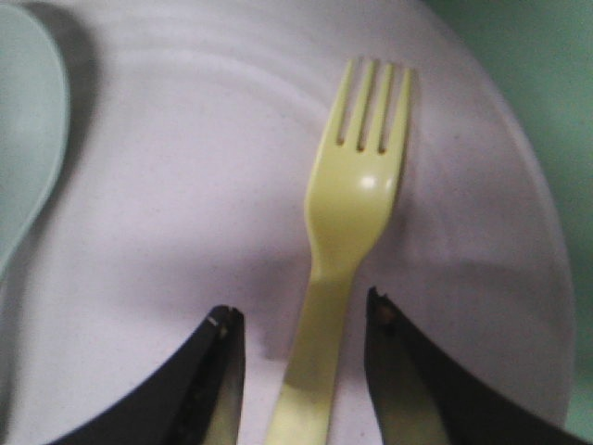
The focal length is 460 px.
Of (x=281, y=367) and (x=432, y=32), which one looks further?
(x=281, y=367)

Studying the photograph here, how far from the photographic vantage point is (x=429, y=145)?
0.13 metres

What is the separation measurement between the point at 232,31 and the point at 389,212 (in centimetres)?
7.1

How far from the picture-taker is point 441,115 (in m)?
0.12

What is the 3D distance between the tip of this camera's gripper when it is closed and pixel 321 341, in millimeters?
22

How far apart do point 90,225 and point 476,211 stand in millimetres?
118

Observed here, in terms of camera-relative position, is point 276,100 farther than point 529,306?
Yes

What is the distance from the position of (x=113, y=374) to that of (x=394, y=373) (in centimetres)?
10.5

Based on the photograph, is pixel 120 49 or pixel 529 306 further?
pixel 120 49

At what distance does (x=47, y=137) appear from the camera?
0.13m

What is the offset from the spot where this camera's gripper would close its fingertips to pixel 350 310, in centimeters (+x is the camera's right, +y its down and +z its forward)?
(1.4, -0.2, 2.3)

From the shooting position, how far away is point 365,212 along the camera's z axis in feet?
0.43

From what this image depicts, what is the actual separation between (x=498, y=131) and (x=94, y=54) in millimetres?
119

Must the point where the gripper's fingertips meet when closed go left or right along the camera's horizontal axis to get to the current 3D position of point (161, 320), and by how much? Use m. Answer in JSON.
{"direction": "left", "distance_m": 0.046}

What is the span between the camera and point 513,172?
119mm

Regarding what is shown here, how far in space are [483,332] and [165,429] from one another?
0.308ft

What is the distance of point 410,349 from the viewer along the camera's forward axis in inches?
3.43

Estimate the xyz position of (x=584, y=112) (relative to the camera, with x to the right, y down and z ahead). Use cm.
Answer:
(8.5, -2.9, 13.4)

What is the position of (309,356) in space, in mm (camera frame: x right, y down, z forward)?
(5, 44, 138)

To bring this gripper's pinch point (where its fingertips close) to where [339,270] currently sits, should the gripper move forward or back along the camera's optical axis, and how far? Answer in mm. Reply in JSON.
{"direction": "forward", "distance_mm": 18}

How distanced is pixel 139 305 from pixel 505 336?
11.1cm

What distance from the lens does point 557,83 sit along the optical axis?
13.4cm

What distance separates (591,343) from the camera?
142mm

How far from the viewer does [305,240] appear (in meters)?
0.14

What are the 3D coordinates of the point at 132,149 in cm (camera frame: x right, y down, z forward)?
(-5.0, -1.9, 14.4)
